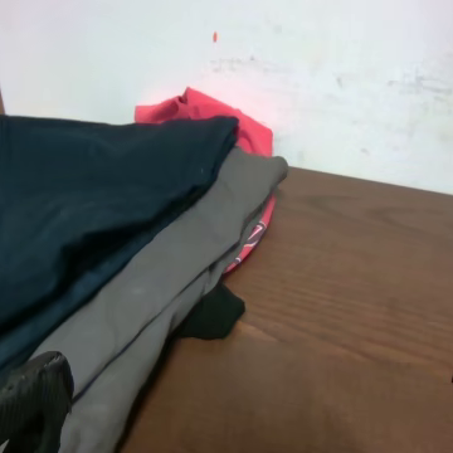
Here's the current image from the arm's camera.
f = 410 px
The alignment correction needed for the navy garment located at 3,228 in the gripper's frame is 0.20 m left and 0.07 m down.
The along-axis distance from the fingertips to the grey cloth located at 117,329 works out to 0.14 m.
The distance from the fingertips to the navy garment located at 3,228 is 0.30 m.
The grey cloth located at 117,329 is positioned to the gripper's left.
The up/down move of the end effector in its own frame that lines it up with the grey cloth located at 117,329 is 0.10 m down.
